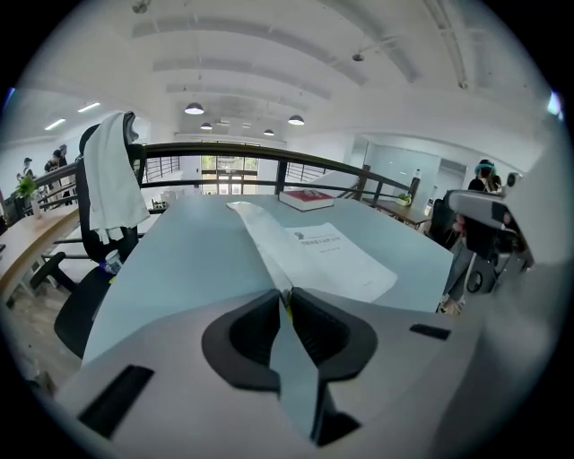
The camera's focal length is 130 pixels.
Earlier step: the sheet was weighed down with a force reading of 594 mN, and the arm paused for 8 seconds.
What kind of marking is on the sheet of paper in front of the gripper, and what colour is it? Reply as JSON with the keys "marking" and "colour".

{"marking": "printed text", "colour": "black"}

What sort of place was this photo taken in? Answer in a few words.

A large indoor workspace

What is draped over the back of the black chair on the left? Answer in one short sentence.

A white piece of cloth or clothing is draped over the back of the chair.

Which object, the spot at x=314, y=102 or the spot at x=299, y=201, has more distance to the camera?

spot at x=314, y=102

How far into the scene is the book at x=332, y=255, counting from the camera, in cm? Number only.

29.4

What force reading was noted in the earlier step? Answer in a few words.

594 mN

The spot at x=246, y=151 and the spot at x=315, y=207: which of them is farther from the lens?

spot at x=246, y=151

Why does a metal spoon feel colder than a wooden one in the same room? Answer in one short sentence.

Metal conducts heat away from your hand faster than wood does.

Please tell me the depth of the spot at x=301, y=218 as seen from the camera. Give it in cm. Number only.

50.5

